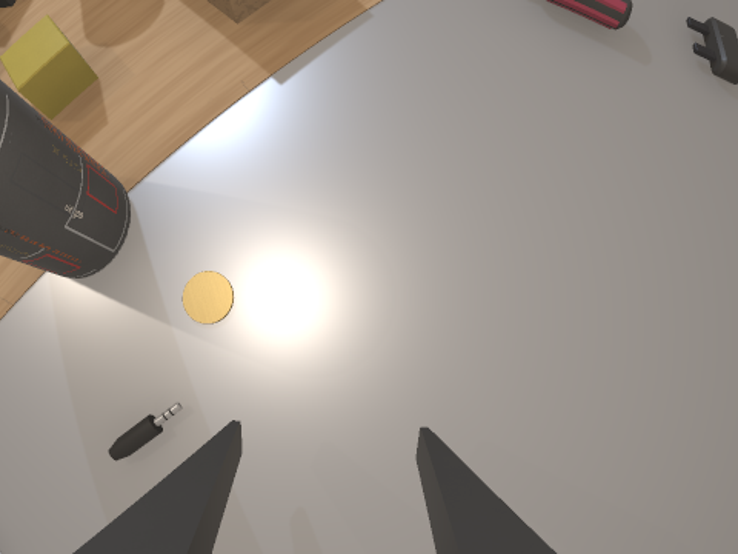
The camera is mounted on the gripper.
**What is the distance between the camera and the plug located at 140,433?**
17.0 centimeters

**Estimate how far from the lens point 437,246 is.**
19.8 centimeters

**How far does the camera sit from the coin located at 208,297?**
18.8 centimeters

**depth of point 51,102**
19.2 centimeters

